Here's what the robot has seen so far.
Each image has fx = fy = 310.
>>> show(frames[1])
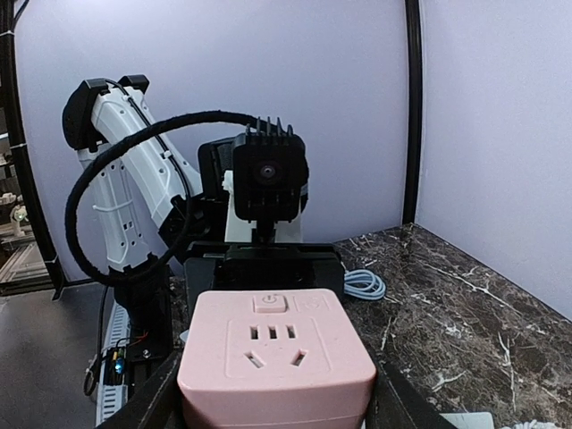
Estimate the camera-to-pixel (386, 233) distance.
0.820 meters

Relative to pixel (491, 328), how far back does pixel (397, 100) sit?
0.345 meters

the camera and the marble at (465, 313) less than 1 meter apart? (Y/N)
Y

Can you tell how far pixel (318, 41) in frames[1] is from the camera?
0.654 meters

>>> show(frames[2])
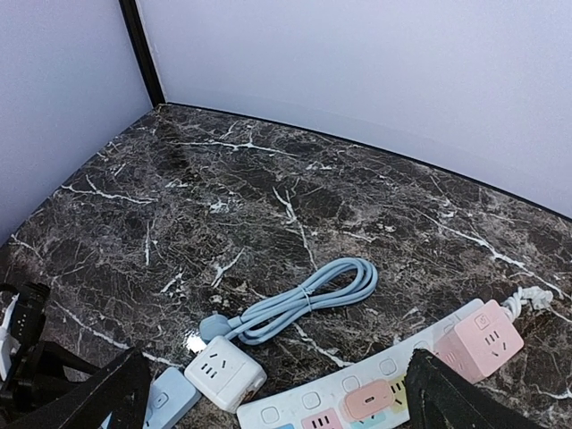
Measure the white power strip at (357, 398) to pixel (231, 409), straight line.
0.118 meters

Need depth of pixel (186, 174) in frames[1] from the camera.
0.320 meters

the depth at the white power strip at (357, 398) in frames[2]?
0.218 meters

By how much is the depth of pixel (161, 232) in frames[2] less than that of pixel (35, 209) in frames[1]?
0.099 meters

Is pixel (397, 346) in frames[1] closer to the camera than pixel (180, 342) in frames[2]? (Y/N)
N

